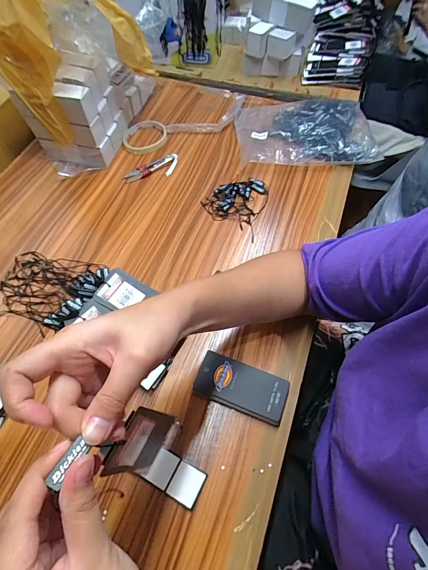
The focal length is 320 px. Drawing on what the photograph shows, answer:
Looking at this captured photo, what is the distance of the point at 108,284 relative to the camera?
406mm

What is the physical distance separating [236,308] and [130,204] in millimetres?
342

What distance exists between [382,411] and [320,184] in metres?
0.419

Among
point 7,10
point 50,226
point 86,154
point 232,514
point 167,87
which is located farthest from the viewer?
point 167,87

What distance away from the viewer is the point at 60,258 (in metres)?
0.492

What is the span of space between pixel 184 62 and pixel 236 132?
0.875ft

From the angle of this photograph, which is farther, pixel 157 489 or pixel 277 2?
pixel 277 2

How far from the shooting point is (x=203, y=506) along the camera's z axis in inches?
13.05

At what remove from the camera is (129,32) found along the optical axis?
1.541 feet

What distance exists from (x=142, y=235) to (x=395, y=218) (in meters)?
0.679

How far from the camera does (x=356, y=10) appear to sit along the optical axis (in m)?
0.766

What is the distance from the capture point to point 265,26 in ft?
2.146

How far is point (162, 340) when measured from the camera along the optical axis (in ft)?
0.676

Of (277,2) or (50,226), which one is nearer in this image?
(50,226)

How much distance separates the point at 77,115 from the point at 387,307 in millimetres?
521

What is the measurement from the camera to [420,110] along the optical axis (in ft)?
3.282

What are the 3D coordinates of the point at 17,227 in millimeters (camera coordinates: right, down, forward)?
(-326, -95, 525)

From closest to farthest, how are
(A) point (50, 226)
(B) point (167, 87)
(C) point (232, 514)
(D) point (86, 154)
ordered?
1. (C) point (232, 514)
2. (A) point (50, 226)
3. (D) point (86, 154)
4. (B) point (167, 87)

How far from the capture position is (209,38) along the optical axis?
0.687m

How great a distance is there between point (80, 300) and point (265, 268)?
0.269m

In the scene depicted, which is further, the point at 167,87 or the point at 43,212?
the point at 167,87

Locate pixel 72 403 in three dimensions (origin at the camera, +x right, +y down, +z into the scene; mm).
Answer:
(-84, 70, 186)

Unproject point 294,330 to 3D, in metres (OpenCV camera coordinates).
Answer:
(0.110, 0.062, 0.430)
